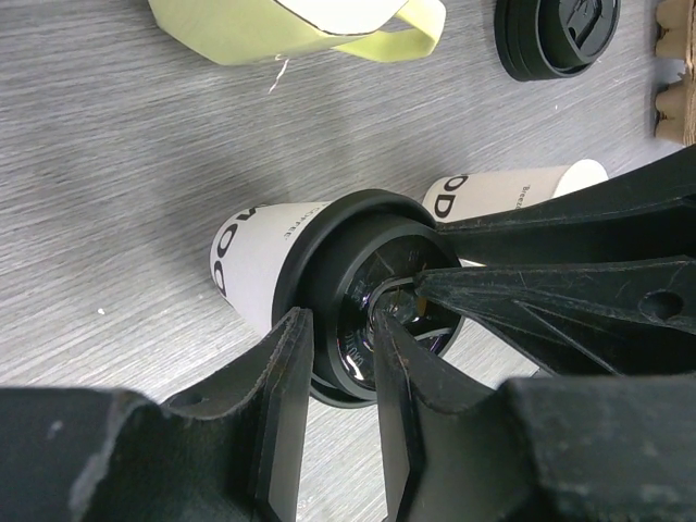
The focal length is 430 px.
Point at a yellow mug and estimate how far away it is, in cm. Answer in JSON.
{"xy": [231, 32], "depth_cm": 15.3}
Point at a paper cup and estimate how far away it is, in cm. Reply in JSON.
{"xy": [468, 196], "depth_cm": 29.8}
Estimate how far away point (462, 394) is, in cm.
7.4
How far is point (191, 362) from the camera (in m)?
0.24
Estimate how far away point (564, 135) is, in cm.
44.4
